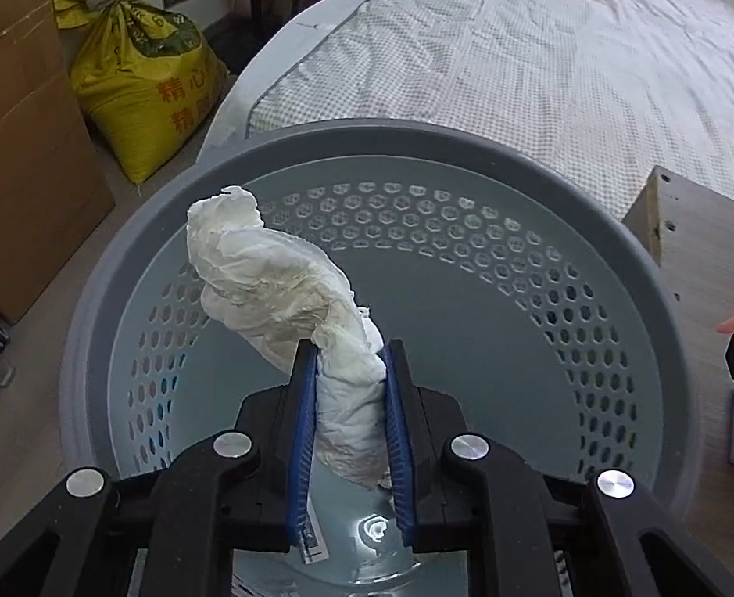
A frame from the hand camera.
| the grey perforated basket located at 428,149 observed depth (cm) | 25 |
| measured depth of the long crumpled white paper wad (cm) | 12 |
